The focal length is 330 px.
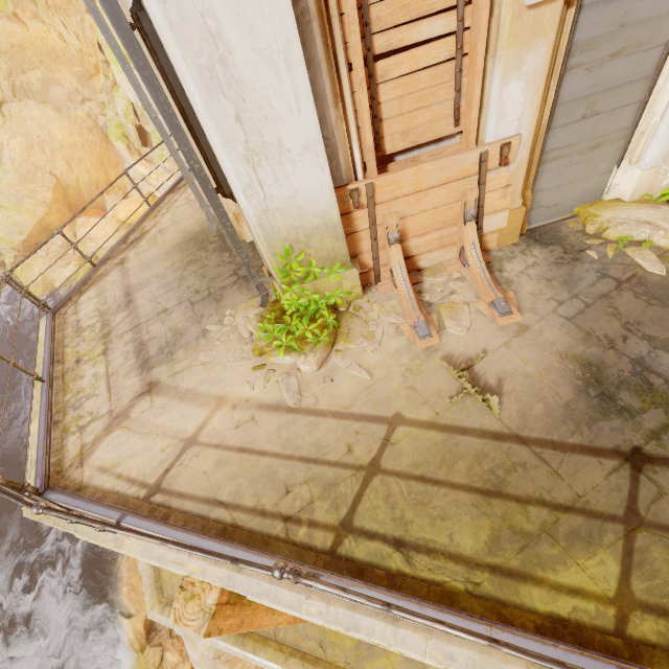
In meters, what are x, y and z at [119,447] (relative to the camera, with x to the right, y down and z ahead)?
(-2.75, 1.45, 4.29)

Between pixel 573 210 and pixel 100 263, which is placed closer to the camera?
pixel 573 210

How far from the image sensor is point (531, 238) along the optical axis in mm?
5000

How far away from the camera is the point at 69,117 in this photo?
20312 mm

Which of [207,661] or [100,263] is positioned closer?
[100,263]

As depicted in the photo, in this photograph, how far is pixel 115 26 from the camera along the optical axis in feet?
8.43

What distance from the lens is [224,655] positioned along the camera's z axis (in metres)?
7.50

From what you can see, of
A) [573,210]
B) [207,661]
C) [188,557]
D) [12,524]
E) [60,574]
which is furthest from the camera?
[12,524]

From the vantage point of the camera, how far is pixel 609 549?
8.77 feet

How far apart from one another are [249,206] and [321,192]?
0.81 m

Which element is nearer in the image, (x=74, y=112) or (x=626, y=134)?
(x=626, y=134)

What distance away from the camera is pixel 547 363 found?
12.3 feet

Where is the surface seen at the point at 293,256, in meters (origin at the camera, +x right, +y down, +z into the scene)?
(-0.52, -0.99, 4.25)

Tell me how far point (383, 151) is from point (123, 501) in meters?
5.00

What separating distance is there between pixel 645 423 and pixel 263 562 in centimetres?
379

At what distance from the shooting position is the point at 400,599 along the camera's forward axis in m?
2.67

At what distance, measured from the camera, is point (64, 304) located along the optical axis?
259 inches

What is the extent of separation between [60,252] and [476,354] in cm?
2912

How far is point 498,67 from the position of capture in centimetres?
335

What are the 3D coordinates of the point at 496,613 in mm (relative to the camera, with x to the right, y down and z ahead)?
(1239, 2137, 2566)

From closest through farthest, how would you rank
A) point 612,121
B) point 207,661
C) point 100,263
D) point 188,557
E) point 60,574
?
point 188,557 < point 612,121 < point 100,263 < point 207,661 < point 60,574

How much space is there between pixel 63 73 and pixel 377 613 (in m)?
28.0

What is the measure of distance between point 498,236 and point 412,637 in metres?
4.74
